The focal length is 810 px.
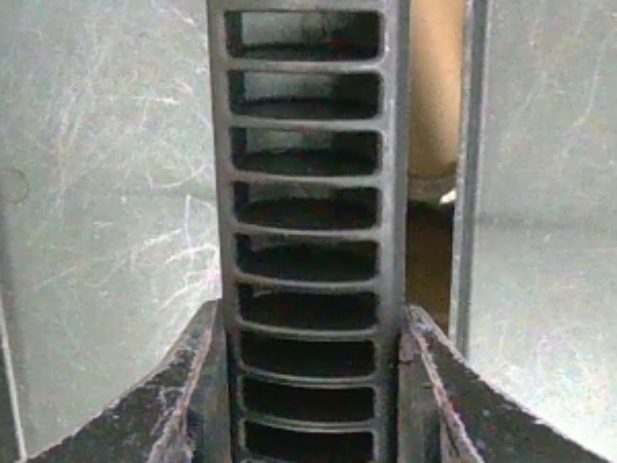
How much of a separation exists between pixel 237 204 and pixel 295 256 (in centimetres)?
1.2

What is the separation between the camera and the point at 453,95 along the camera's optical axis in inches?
5.93

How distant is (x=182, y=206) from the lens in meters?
0.176

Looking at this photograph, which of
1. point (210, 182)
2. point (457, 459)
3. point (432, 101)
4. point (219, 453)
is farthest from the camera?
point (210, 182)

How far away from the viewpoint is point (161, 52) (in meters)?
0.165

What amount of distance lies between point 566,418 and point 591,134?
6.3cm

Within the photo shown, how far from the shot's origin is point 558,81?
15.2cm

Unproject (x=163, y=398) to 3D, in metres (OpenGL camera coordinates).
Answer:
(-0.018, -0.020, -0.100)

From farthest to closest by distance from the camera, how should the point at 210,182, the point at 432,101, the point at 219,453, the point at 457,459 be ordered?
the point at 210,182 > the point at 432,101 > the point at 219,453 > the point at 457,459

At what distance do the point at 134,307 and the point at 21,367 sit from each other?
1.41 inches

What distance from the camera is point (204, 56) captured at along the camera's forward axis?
0.538 feet

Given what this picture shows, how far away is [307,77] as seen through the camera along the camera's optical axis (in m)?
0.116

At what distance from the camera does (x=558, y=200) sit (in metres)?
0.159

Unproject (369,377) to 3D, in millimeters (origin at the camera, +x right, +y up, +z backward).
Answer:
(9, -22, -122)

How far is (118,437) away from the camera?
0.287ft

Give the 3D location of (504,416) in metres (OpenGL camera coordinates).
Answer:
(0.023, -0.021, -0.092)

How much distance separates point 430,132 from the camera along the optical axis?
0.503ft

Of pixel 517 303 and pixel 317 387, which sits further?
pixel 517 303

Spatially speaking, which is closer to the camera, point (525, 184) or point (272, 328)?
point (272, 328)

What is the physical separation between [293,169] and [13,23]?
0.087m

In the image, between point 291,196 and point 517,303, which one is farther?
point 517,303

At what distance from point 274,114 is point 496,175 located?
0.062 metres
